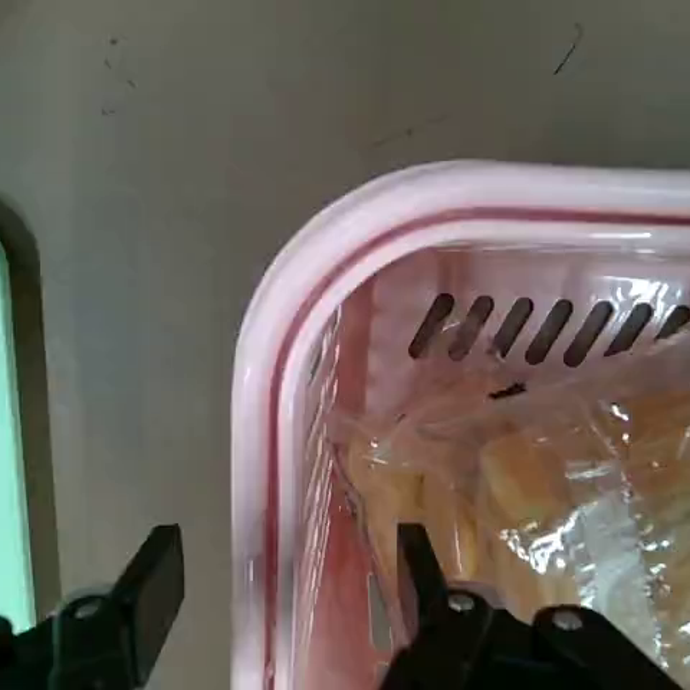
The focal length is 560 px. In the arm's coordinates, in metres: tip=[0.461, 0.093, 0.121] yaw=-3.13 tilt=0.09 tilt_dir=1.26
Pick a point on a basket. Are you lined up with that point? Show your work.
Basket: pixel (575, 266)
Going straight down, the gripper lands at: (293, 542)
Offset right in the image ≈ 0.119 m
Offset up in the image ≈ 0.070 m
Image right, in the arm's axes = (cos(yaw), sin(yaw)) = (cos(-3.13), sin(-3.13)) = (-1.000, -0.012)
Image up, in the arm's axes = (-sin(yaw), cos(yaw)) = (0.012, -1.000)
Move = offset right * image right + offset up * image up = 0.119 * (-1.000, -0.012) + 0.070 * (0.012, -1.000) = (-0.118, -0.071) m
Target = tip + move = (0.461, 0.093) + (-0.118, -0.071) = (0.343, 0.022) m
Distance to move = sqrt((-0.118)^2 + (-0.071)^2) = 0.138 m
Lined up (within 0.02 m)? 0.138 >= 0.02, so no
